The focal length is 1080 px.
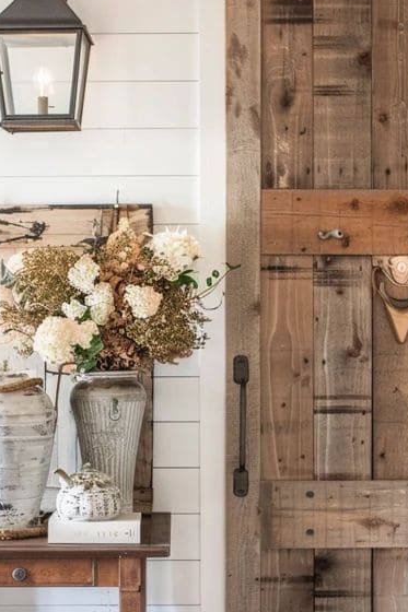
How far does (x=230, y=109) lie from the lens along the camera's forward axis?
3.03 m

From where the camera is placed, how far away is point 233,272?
302 centimetres

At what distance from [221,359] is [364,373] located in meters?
0.41

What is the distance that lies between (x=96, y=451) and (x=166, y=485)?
1.10 feet

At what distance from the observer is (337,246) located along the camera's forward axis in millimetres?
3036

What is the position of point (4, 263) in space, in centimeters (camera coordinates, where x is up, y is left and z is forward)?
(12, 56, 300)

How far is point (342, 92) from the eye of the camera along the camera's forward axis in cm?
307

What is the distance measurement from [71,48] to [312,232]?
32.4 inches

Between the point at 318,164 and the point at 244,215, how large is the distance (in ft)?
0.85

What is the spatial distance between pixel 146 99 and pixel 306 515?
125 centimetres

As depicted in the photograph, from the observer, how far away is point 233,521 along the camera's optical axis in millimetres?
3001

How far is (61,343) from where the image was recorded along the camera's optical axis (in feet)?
8.46

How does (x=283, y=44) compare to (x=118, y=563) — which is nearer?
(x=118, y=563)

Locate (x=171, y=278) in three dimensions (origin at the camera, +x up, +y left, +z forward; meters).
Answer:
(0.07, 0.08, 2.72)

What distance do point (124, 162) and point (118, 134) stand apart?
0.26ft

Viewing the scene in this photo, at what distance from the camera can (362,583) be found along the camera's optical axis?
9.91 ft

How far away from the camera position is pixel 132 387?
110 inches

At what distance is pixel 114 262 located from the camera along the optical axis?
2726mm

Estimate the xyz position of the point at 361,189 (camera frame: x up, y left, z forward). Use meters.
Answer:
(0.33, -0.44, 3.05)

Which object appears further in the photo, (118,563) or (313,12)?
(313,12)
